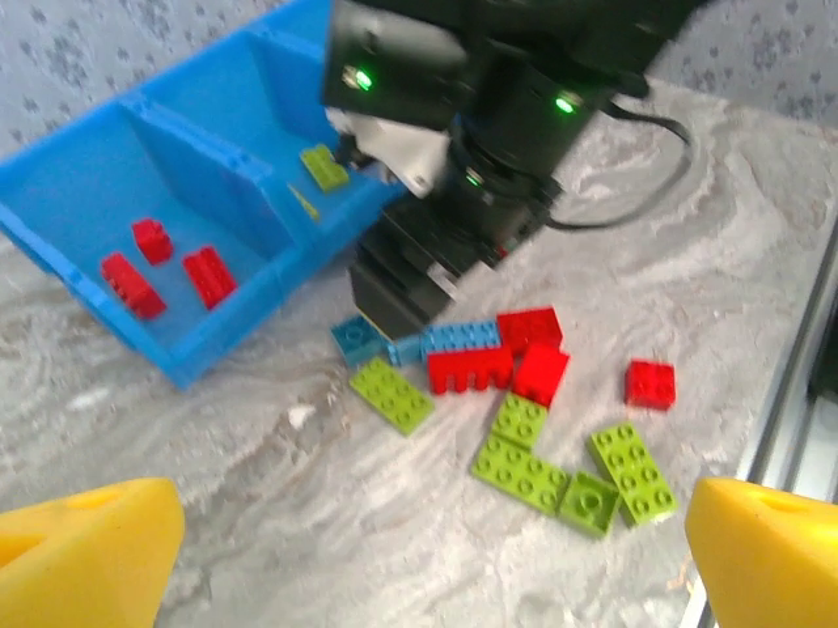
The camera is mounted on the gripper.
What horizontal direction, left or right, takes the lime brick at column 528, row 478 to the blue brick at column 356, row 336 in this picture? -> left
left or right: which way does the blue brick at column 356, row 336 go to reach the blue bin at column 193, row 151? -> left
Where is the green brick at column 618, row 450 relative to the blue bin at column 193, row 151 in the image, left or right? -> right
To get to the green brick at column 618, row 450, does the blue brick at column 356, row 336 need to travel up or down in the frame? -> down
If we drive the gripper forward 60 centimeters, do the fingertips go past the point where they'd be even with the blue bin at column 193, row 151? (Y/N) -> Y
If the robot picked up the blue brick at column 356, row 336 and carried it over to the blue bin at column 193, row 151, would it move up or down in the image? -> up
